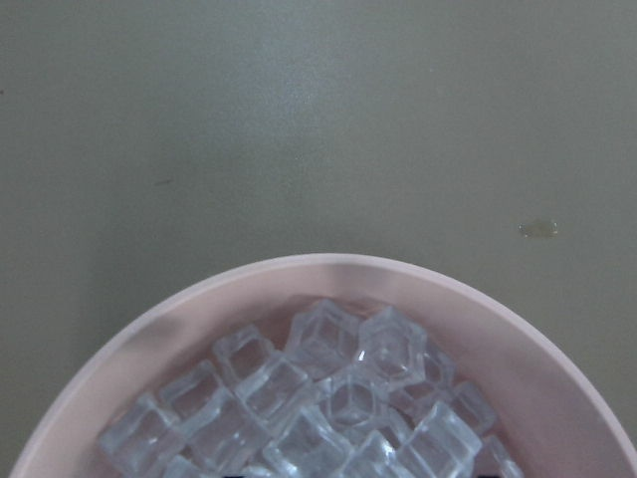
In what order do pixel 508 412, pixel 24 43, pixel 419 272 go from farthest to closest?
pixel 24 43
pixel 508 412
pixel 419 272

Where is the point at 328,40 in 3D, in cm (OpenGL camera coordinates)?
(0.6, 12.5, -29.2)

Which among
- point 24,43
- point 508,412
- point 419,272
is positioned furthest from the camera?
point 24,43

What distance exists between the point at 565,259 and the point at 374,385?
15.0 centimetres

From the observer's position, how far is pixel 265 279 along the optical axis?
0.519 ft

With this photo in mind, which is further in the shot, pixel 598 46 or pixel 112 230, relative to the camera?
pixel 598 46

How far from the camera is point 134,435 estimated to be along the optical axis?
0.561 feet

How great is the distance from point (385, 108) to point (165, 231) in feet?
0.49

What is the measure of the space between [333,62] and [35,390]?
0.817ft

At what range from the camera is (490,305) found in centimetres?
15.2

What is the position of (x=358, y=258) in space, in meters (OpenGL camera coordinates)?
(0.013, -0.007, -0.155)

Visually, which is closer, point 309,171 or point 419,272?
point 419,272

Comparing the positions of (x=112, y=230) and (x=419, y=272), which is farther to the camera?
(x=112, y=230)

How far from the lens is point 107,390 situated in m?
0.16

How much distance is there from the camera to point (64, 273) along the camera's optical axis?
0.818ft

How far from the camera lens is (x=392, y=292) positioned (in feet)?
0.55

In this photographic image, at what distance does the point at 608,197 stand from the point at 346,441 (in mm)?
212

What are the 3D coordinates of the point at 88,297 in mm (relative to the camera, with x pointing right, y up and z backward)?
(-124, -32, -247)

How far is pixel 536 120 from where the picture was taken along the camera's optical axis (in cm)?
28.2

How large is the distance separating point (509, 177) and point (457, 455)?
0.16 m

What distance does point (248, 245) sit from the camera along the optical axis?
0.841ft

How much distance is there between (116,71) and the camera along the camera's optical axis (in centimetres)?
28.2

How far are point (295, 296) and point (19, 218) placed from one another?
0.18 m
